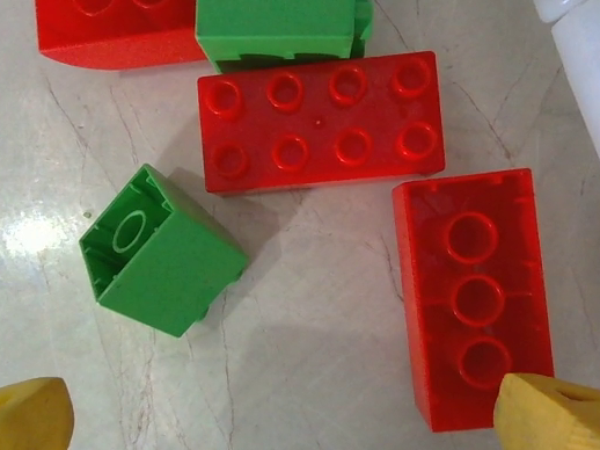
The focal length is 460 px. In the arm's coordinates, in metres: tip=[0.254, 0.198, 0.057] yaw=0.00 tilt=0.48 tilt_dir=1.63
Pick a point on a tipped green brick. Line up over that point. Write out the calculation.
Tipped green brick: pixel (160, 255)
Where the gripper would land: (287, 348)
Offset right in the picture: about -0.031 m
Offset up in the picture: about 0.030 m
Picture right, in the arm's axes = (cos(yaw), sin(yaw)) = (cos(0.00), sin(0.00)) = (1.000, 0.000)
Picture up, in the arm's axes = (-sin(yaw), cos(yaw)) = (0.000, 1.000)
Move = offset right * picture right + offset up * picture up = -0.031 * (1.000, 0.000) + 0.030 * (0.000, 1.000) = (-0.031, 0.030) m
Goal = tip + move = (0.254, 0.198) + (-0.031, 0.030) = (0.223, 0.228) m
Distance to move = sqrt((-0.031)^2 + 0.030^2) = 0.043 m
Lined up before moving (within 0.02 m)? 0.043 >= 0.02, so no
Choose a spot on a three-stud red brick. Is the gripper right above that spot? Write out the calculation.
Three-stud red brick: pixel (475, 299)
Where the gripper would land: (287, 348)
Offset right in the picture: about 0.048 m
Offset up in the picture: about 0.018 m
Picture right, in the arm's axes = (cos(yaw), sin(yaw)) = (cos(0.00), sin(0.00)) = (1.000, 0.000)
Picture up, in the arm's axes = (-sin(yaw), cos(yaw)) = (0.000, 1.000)
Move = offset right * picture right + offset up * picture up = 0.048 * (1.000, 0.000) + 0.018 * (0.000, 1.000) = (0.048, 0.018) m
Goal = tip + move = (0.254, 0.198) + (0.048, 0.018) = (0.302, 0.216) m
Distance to move = sqrt(0.048^2 + 0.018^2) = 0.051 m
Lined up (within 0.02 m)? 0.051 >= 0.02, so no
